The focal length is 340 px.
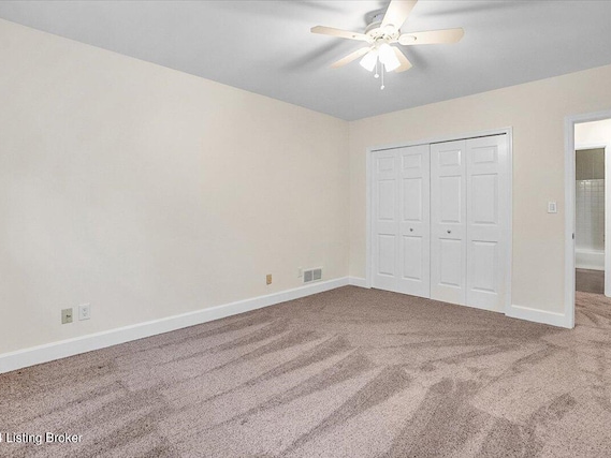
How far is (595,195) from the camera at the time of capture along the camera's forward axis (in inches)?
241

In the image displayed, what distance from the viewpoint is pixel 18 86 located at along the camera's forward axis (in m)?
2.42

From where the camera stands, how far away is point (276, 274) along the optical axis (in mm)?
4145

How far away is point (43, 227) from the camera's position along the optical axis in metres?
2.53

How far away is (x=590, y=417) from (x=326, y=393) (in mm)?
1425

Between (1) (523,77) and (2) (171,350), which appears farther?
(1) (523,77)

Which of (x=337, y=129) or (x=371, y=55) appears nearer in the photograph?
(x=371, y=55)

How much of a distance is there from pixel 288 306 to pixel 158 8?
3034mm

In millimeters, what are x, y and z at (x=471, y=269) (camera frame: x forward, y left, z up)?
(3953, -1931, -474)

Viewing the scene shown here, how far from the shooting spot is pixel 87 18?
234cm

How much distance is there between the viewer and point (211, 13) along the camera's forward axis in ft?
7.48

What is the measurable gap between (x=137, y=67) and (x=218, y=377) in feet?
8.69

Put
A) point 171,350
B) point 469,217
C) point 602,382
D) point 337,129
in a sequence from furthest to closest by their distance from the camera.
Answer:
1. point 337,129
2. point 469,217
3. point 171,350
4. point 602,382

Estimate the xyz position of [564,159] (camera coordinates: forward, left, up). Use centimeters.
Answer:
(327, -248, 67)

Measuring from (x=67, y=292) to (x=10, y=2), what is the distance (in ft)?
6.50

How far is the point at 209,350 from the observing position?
275 centimetres

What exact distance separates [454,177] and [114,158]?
11.8 ft

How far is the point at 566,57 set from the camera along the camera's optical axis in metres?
2.89

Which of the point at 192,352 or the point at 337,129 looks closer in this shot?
the point at 192,352

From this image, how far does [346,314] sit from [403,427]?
6.27 feet

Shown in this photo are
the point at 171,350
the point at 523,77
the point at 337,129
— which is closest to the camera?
the point at 171,350

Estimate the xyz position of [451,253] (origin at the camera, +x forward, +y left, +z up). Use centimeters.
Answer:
(413, -177, -30)

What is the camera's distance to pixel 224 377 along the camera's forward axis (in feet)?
7.59
